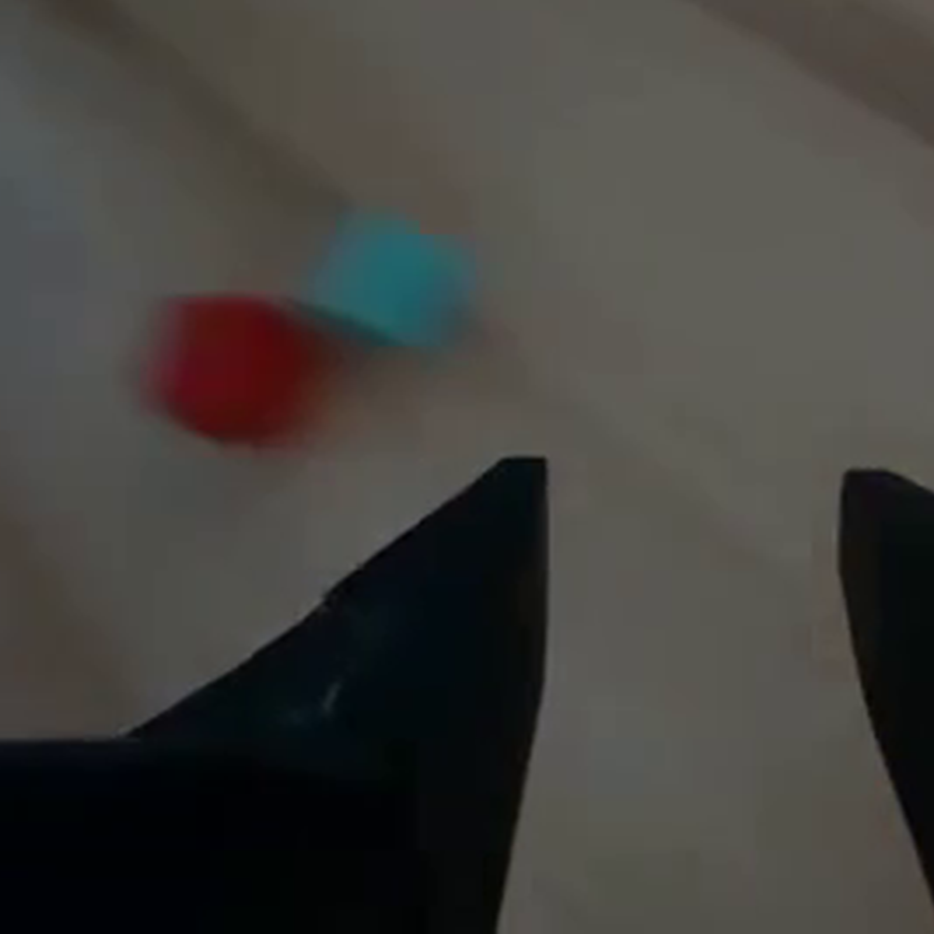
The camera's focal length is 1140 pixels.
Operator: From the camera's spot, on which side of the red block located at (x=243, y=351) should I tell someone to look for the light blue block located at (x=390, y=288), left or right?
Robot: right
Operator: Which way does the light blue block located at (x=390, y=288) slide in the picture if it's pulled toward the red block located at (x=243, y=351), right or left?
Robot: left
